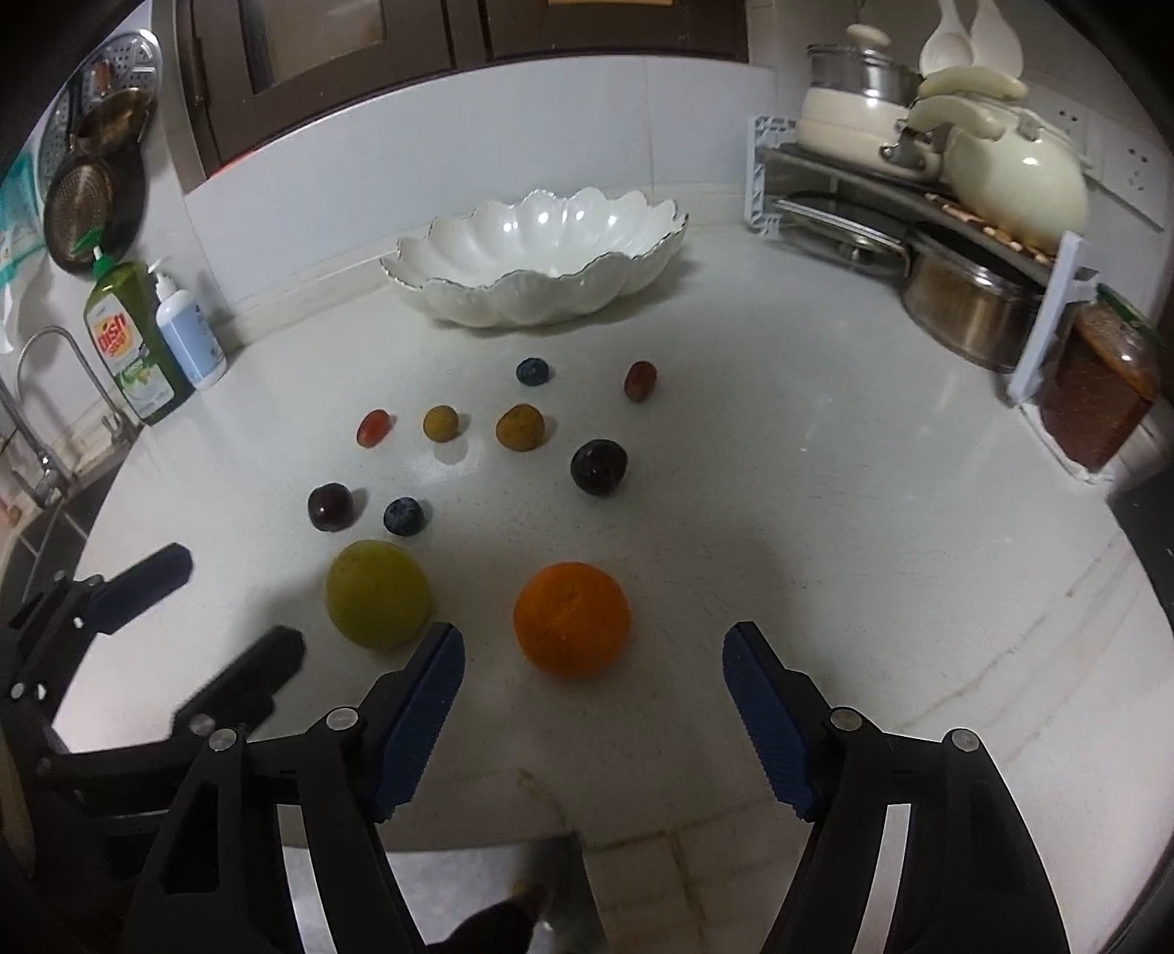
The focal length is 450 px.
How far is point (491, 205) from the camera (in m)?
0.44
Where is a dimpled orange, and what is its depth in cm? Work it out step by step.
Pixel: (571, 618)
Endpoints: (522, 590), (622, 652)
Size in pixels = sqrt((622 - 522)^2 + (652 - 590)^2) = 118 px
Real size ≈ 4.4 cm
Distance = focal length * real size / size in pixels = 450 * 4.4 / 118 = 16.8 cm
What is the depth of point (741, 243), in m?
0.47
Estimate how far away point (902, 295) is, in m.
0.38
